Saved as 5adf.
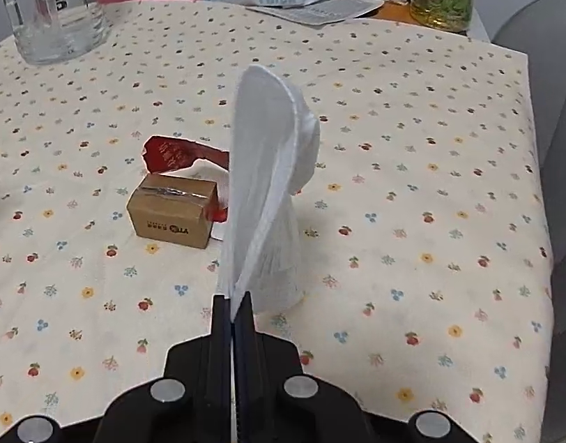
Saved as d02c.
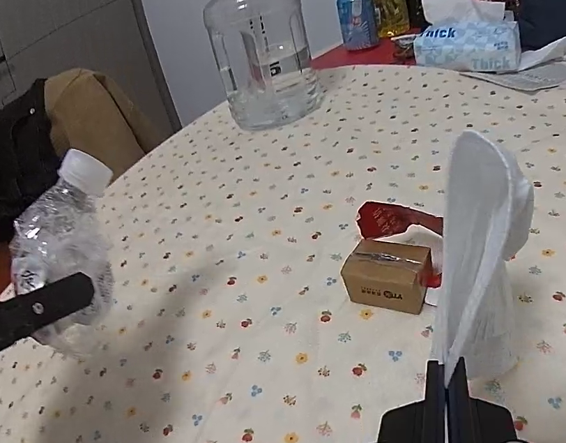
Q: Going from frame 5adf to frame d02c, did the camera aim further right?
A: no
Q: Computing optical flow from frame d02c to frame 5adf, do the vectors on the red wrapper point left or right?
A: left
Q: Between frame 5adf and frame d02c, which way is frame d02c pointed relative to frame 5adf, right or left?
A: left
